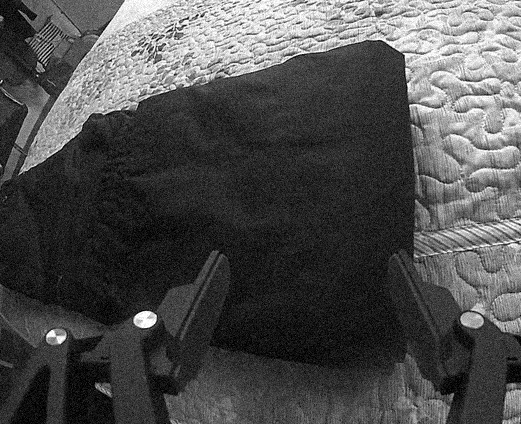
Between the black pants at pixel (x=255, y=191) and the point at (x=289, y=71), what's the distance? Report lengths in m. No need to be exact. 0.10 m
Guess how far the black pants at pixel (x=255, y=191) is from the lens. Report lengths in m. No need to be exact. 0.21 m
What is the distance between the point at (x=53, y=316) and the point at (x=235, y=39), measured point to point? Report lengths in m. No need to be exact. 0.46 m
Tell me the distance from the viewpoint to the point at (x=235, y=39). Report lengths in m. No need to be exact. 0.41 m
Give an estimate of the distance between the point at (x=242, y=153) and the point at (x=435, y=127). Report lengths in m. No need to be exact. 0.15 m
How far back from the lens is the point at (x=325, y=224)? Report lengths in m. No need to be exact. 0.18 m
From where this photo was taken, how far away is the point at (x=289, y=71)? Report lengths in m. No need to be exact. 0.23 m
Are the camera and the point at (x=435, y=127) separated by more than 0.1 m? Yes
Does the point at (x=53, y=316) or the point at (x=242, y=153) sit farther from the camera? The point at (x=53, y=316)
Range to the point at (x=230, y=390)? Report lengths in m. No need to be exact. 0.22 m
